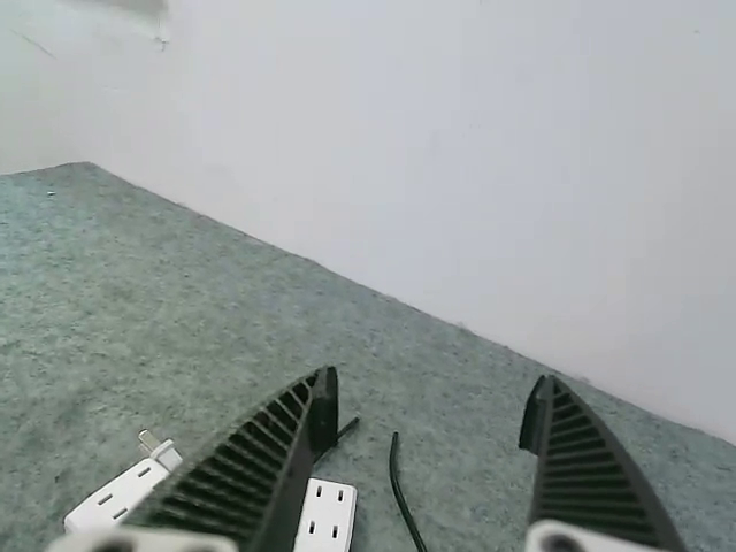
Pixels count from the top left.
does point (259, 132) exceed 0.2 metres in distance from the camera yes
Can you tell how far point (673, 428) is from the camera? 45.1 centimetres.
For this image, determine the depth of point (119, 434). I'd say 31.9 centimetres.
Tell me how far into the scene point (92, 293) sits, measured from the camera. 44.7 centimetres, roughly.
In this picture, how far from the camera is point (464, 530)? The camera is 30.9 centimetres from point (464, 530).
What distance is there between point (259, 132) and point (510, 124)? My estimate is 27.6 centimetres.
